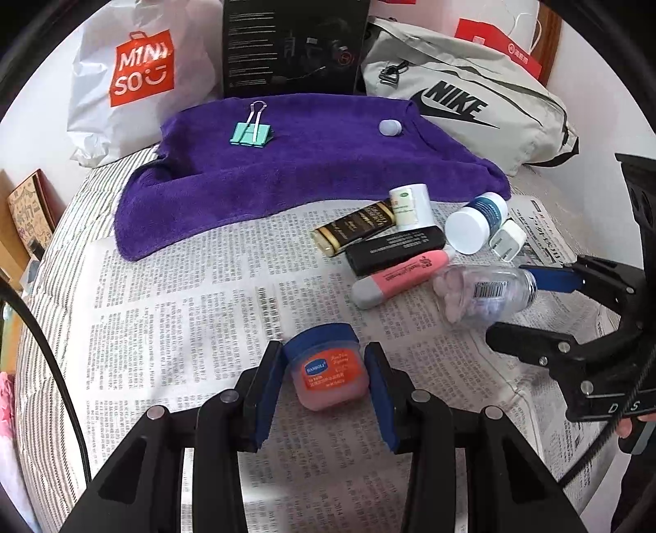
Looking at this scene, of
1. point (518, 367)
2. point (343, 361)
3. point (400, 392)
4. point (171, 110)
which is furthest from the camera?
point (171, 110)

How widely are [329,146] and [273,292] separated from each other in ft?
0.613

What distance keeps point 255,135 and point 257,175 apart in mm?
112

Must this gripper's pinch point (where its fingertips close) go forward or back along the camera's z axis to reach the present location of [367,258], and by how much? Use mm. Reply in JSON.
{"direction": "forward", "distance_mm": 24}

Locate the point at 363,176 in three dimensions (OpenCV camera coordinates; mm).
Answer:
(31, -85, 182)

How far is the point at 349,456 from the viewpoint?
96mm

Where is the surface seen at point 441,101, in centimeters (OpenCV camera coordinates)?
(17.9, -27.8, 27.6)

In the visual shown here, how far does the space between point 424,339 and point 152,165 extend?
23.3cm

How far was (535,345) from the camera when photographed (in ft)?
0.296

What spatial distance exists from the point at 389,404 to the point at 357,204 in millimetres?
159

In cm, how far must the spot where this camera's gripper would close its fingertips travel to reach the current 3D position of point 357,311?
3.0

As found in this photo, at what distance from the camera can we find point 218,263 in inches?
5.99

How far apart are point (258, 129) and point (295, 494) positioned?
303mm

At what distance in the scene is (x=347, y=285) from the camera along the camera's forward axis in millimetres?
153

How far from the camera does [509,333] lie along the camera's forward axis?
106mm

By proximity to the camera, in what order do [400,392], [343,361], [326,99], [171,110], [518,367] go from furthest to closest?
1. [326,99]
2. [171,110]
3. [518,367]
4. [343,361]
5. [400,392]

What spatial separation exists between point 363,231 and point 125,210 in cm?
17.5

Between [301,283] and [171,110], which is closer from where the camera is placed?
[301,283]

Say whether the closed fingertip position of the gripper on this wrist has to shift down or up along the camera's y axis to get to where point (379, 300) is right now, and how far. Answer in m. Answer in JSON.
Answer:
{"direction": "up", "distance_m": 0.025}

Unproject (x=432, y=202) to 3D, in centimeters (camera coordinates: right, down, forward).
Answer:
(10.3, -7.8, 21.3)

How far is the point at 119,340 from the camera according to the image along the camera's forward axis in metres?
0.113

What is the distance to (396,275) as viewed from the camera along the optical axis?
0.148 metres

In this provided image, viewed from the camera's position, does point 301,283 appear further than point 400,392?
Yes

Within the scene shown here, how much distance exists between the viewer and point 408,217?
16.2cm

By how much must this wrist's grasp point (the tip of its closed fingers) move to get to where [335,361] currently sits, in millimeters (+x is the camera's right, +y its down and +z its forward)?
(5, -2, -27)

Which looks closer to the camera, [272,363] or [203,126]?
[272,363]

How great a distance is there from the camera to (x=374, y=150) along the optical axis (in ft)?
0.829
